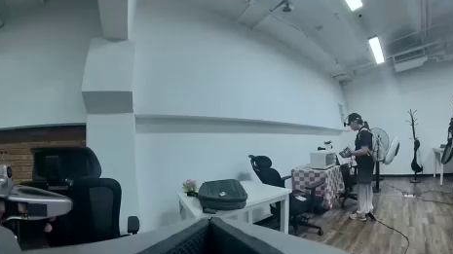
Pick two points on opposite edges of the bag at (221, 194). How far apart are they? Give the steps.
Actual size ≈ 31.6 cm
Edge pixels: (198, 194), (246, 194)
Apparent size = 246 - 198 = 48 px
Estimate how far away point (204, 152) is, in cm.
161.4
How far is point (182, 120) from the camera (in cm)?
153.6
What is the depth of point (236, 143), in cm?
181.7
